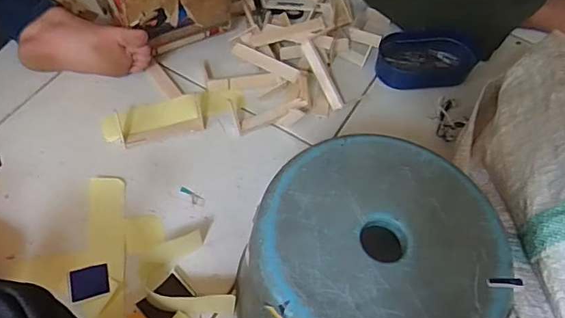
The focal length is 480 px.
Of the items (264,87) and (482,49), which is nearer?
(264,87)

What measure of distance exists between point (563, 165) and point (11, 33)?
739 millimetres

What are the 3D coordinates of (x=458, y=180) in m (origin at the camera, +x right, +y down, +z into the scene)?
(0.167, 0.020, 0.471)

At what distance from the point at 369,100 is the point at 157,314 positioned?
42.7 cm

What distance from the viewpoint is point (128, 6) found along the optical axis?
0.624 meters

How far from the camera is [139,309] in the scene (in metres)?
0.532

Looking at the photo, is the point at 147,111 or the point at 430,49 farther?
the point at 430,49

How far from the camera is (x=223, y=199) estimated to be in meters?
0.622

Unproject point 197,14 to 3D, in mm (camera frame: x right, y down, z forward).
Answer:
(-123, -209, 693)

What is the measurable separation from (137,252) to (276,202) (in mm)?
222

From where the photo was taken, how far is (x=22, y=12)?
0.699 meters

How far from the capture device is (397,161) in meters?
0.485

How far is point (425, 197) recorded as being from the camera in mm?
466

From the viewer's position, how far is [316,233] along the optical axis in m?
0.431

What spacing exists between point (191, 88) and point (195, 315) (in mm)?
327

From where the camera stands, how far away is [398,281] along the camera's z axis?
1.376ft

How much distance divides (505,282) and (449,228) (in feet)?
0.204

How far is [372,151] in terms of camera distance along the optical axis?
1.590 feet

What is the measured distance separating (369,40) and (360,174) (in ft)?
1.113

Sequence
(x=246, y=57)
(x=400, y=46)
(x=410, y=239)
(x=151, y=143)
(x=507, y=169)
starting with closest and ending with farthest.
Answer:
(x=410, y=239), (x=507, y=169), (x=151, y=143), (x=246, y=57), (x=400, y=46)

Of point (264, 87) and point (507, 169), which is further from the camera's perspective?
point (264, 87)

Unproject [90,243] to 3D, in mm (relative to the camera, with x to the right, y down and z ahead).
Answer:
(-231, 102, 570)

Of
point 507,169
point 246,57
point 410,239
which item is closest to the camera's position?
point 410,239
